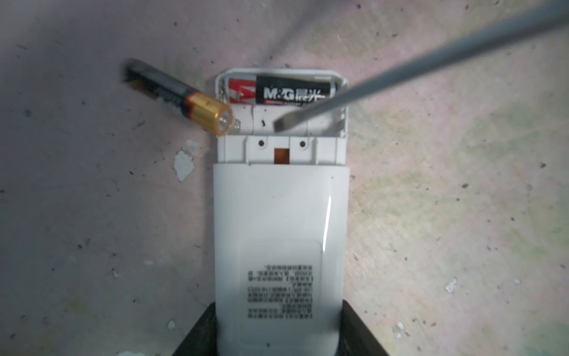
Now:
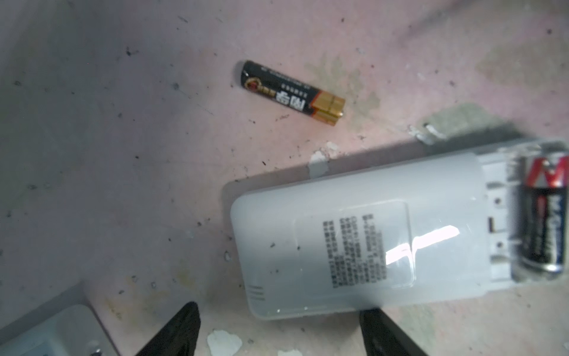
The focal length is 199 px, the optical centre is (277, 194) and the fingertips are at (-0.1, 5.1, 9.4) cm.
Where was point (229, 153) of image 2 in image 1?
[95, 169]
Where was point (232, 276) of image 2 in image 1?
[125, 292]
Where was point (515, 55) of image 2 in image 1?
[335, 30]
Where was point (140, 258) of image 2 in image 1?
[24, 295]
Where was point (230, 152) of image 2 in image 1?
[96, 169]
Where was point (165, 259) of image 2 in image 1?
[53, 290]
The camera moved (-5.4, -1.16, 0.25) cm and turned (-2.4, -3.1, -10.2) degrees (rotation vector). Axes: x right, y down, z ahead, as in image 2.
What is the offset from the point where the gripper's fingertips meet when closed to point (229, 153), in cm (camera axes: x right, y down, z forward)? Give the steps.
Match in image 1: (95, 169)
Lens distortion: small
Corrected for the turn = (95, 169) rotated by (2.4, 3.1, 10.2) degrees = (120, 132)
Parallax in x = 120 - 229 = -109 px
Pixels from centre = 120 - 277 = -157 px
Depth = (focal length * move right - pixels from centre * move ahead) / parallax = (199 * (-5.4) - (-157) * 0.25) / (-109) = (-1074.6 - (-39.25)) / (-109) = -1035.35 / (-109) = 9.5 cm
Right of the camera = (x - centre x) * depth / focal length = (229 - 277) * 9.5 / 199 = -2.3 cm
Down from the camera = (y - centre y) * depth / focal length = (153 - 194) * 9.5 / 199 = -2.0 cm
Offset = (right, down, depth) - fingertips = (-2.3, -2.0, 9.5) - (-0.1, 5.1, 9.4) = (-2.2, -7.1, 0.1) cm
Would closing now pinch that exact spot? no
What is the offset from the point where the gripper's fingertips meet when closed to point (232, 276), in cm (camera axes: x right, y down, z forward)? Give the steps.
Match in image 1: (125, 292)
Lens distortion: small
Corrected for the turn = (125, 292) rotated by (2.4, 3.1, 10.2) degrees = (130, 253)
Parallax in x = 130 - 232 = -102 px
Pixels from centre = 130 - 277 = -147 px
Depth = (focal length * move right - pixels from centre * move ahead) / parallax = (199 * (-5.4) - (-147) * 0.25) / (-102) = (-1074.6 - (-36.75)) / (-102) = -1037.85 / (-102) = 10.2 cm
Right of the camera: about -2.2 cm
Down from the camera: about 3.9 cm
Offset = (right, down, depth) - fingertips = (-2.2, 3.9, 10.2) - (-0.1, 5.1, 9.4) = (-2.1, -1.2, 0.8) cm
Would closing now pinch that exact spot? maybe
